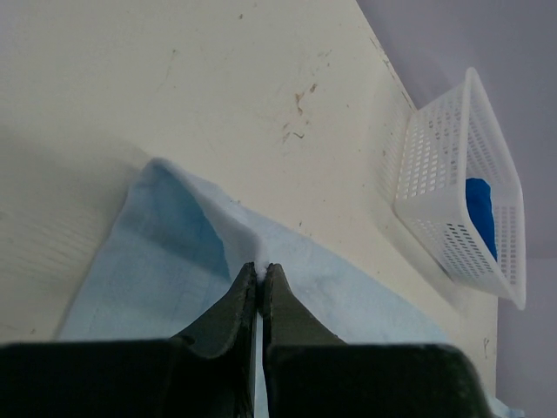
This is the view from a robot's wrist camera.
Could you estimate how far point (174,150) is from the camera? 243mm
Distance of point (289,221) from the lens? 323mm
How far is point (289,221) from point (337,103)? 173mm
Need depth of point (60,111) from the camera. 193mm
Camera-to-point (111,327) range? 200mm
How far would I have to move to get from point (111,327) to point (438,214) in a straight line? 373mm
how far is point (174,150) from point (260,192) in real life 86mm
